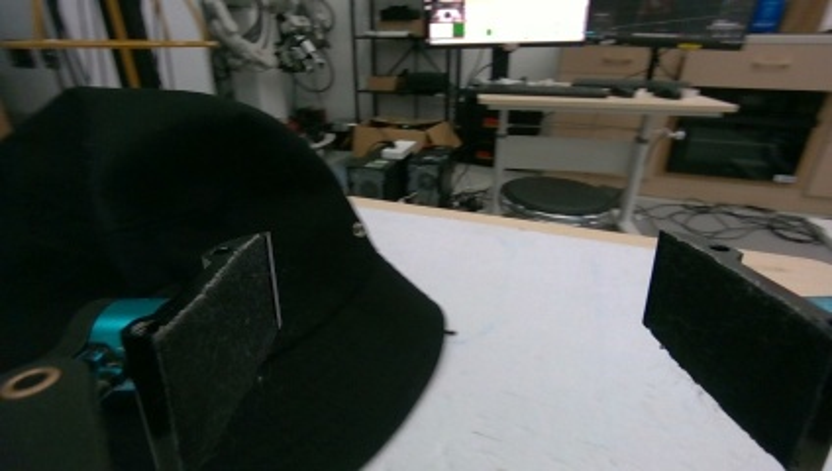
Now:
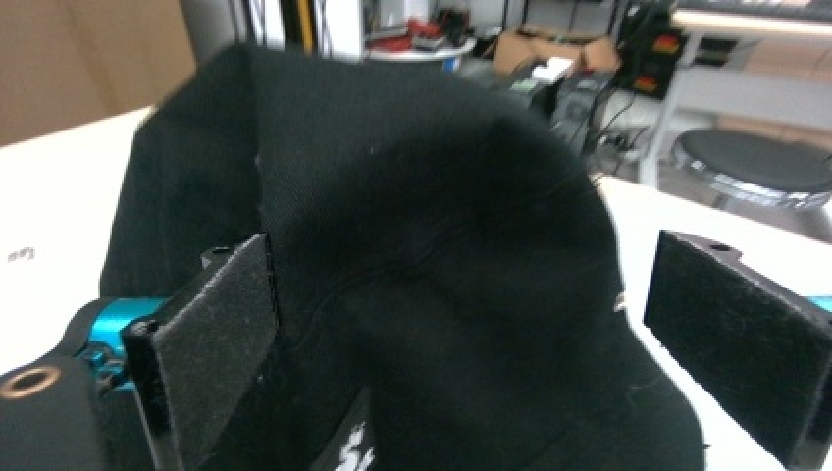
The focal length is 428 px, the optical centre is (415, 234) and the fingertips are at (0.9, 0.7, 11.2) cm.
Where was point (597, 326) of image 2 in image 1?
[344, 245]
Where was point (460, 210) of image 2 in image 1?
[233, 175]
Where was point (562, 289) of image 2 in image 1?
[311, 221]
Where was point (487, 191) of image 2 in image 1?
[247, 160]
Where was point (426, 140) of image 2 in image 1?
[195, 122]
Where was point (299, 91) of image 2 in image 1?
[111, 105]
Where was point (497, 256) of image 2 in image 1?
[265, 204]
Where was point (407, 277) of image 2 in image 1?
[205, 222]
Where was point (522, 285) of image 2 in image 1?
[285, 221]
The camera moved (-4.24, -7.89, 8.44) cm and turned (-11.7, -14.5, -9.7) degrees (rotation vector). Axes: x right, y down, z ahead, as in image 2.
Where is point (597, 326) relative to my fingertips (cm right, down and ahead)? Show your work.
In image 1: (344, 245)
Lens distortion: small
Corrected for the turn = (344, 245) rotated by (11.7, 14.5, 9.7) degrees = (459, 154)
Shift in y = 154 − 326 = -172 px
Pixels from centre = 154 − 234 = -80 px
Depth = (focal length × move down − pixels from centre × move ahead) / shift = (428 × (-7.89) − (-80) × 8.44) / (-172) = (-3376.92 − (-675.2)) / (-172) = -2701.72 / (-172) = 15.7 cm
Right of the camera = (x − centre x) × depth / focal length = (597 − 415) × 15.7 / 428 = 6.7 cm
Down from the camera = (y − centre y) × depth / focal length = (326 − 234) × 15.7 / 428 = 3.4 cm
Offset = (right, down, depth) − fingertips = (6.7, 3.4, 15.7) − (0.9, 0.7, 11.2) = (5.8, 2.7, 4.5) cm
If I closed now, would that point be between the fingertips? no
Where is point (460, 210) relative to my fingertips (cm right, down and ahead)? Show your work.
In image 1: (233, 175)
Lens distortion: small
Corrected for the turn = (233, 175) rotated by (11.7, 14.5, 9.7) degrees = (364, 68)
Shift in y = 68 − 210 = -142 px
Pixels from centre = 68 − 234 = -166 px
Depth = (focal length × move down − pixels from centre × move ahead) / shift = (428 × (-7.89) − (-166) × 8.44) / (-142) = (-3376.92 − (-1401.04)) / (-142) = -1975.88 / (-142) = 13.9 cm
Right of the camera = (x − centre x) × depth / focal length = (460 − 415) × 13.9 / 428 = 1.5 cm
Down from the camera = (y − centre y) × depth / focal length = (210 − 234) × 13.9 / 428 = -0.8 cm
Offset = (right, down, depth) − fingertips = (1.5, -0.8, 13.9) − (0.9, 0.7, 11.2) = (0.6, -1.5, 2.7) cm
If I closed now, would that point be between the fingertips? no
